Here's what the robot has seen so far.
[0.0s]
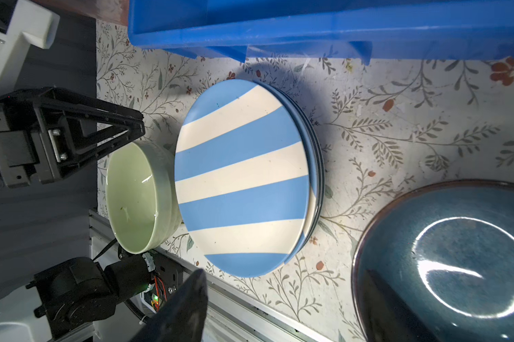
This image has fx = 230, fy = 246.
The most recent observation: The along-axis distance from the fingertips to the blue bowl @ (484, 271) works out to 5.0 cm.
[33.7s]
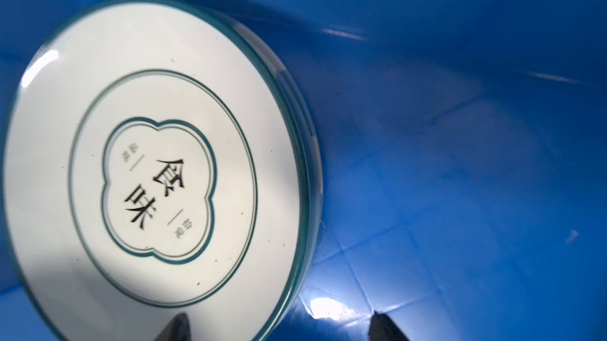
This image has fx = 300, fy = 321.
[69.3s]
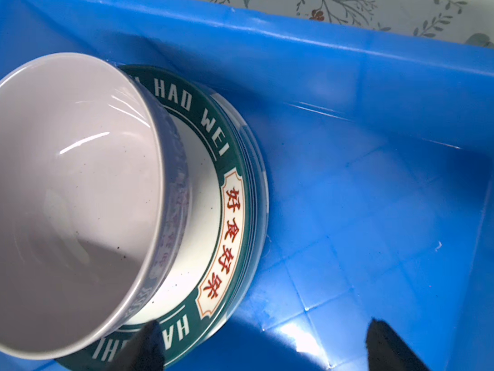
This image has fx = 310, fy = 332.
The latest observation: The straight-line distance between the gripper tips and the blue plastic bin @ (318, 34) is 12.3 cm.
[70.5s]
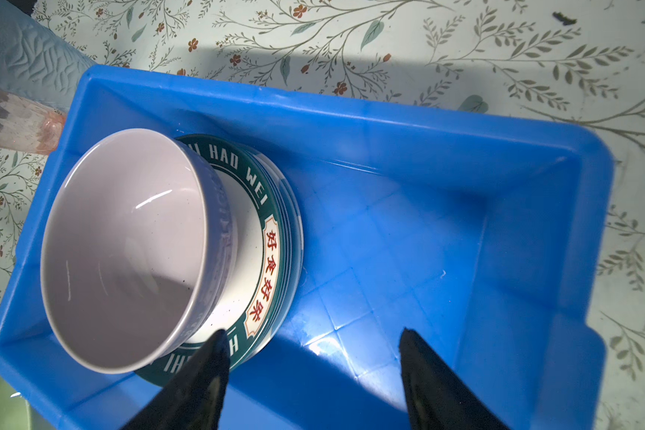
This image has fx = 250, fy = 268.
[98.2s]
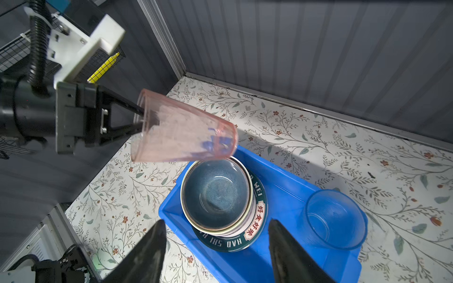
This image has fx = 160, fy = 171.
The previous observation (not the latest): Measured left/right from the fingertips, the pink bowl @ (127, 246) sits 16.6 cm to the left.
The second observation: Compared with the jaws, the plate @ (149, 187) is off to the left.
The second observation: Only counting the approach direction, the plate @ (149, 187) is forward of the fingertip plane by 9.0 cm.
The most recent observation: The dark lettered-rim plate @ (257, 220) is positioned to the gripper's right.
